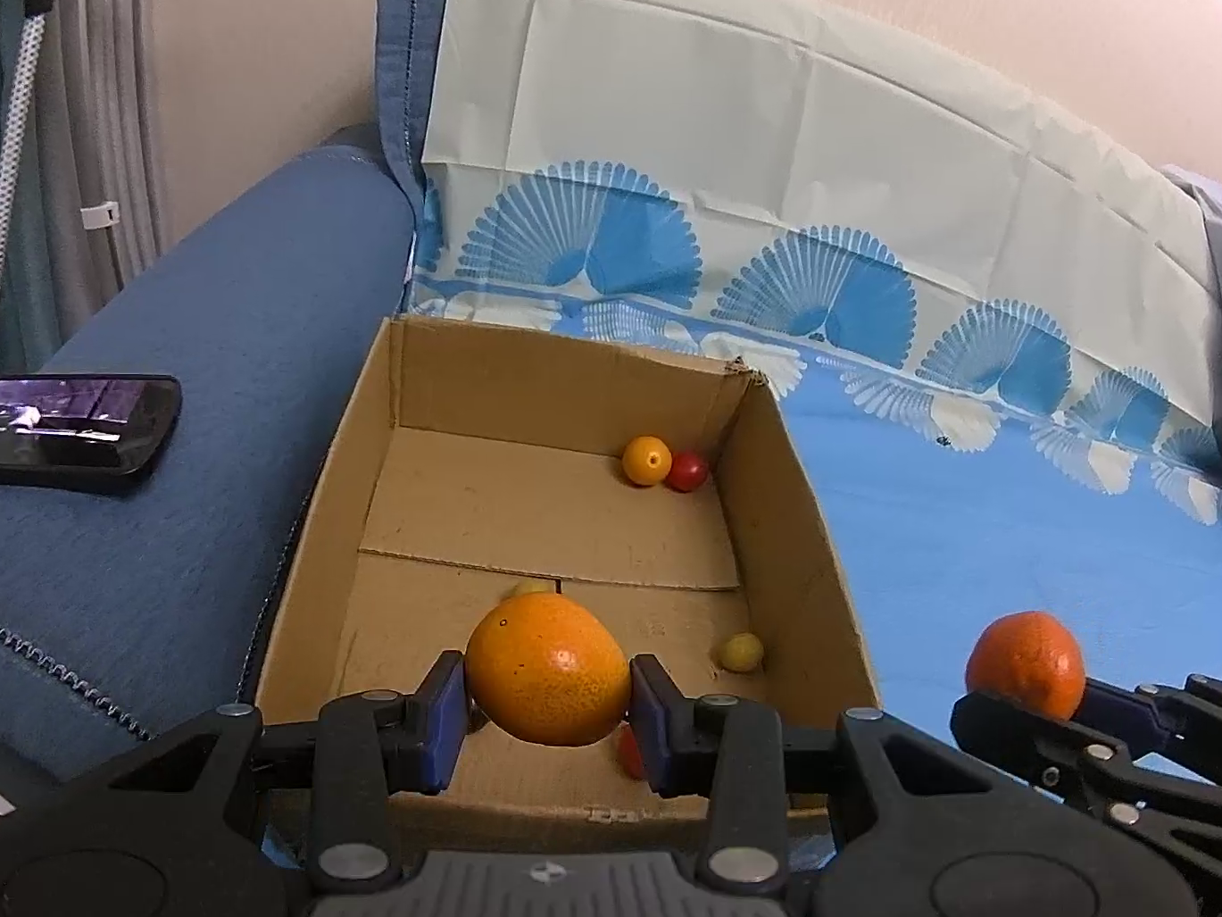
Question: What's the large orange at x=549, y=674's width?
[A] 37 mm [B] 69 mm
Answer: [A] 37 mm

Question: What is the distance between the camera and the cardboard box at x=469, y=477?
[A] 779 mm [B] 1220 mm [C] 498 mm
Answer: [C] 498 mm

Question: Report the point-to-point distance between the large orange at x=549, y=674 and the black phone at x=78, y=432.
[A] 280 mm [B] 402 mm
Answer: [A] 280 mm

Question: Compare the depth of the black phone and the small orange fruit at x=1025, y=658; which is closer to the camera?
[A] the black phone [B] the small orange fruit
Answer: [B] the small orange fruit

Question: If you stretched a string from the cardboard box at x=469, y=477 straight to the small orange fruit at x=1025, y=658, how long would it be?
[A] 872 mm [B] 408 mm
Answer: [B] 408 mm

